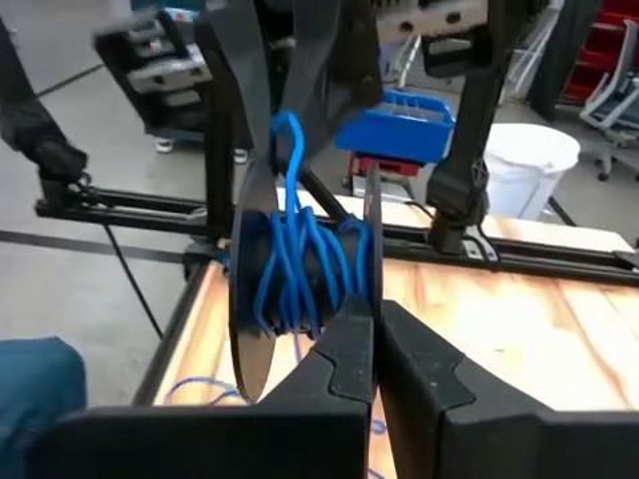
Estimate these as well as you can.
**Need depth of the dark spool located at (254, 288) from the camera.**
4.6in

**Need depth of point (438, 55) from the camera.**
8.2in

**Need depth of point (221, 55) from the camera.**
7.6in

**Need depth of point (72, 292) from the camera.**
62.7in

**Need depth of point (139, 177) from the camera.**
89.6in

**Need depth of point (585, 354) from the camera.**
22.0in

